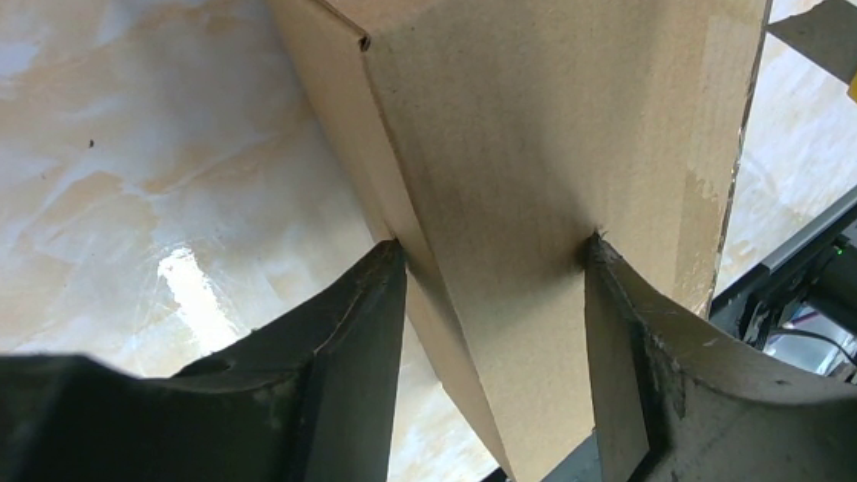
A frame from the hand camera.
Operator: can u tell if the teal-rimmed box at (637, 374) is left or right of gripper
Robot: Not found
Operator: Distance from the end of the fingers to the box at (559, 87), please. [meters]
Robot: 0.060m
